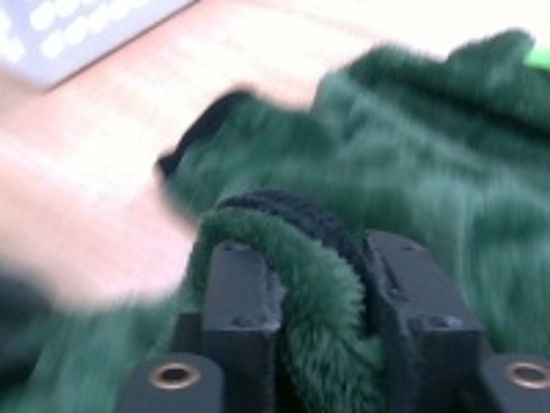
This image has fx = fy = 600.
Tell me how far into the scene the garment located at (x=496, y=155) sits, measured from the camera. Measure in cm. A rough figure will do.
=> around 23 centimeters
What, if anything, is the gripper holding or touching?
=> Fuzzy green fabric with black trim
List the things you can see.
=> Gripper fingers, green fuzzy fabric, light wooden surface, part of a pale object with white spots, a bit of something bright green
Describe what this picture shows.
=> A black two-fingered gripper is pinching a fold of fuzzy dark green fabric with black trim, which lies on a light wood-coloured surface.
Which one is closer up, the point at (x=196, y=163) or the point at (x=67, y=97)?
=> the point at (x=196, y=163)
What is the Euclidean distance between the garment located at (x=496, y=155) and the point at (x=149, y=400), in cm? A rough figure will do.
=> around 20 centimeters
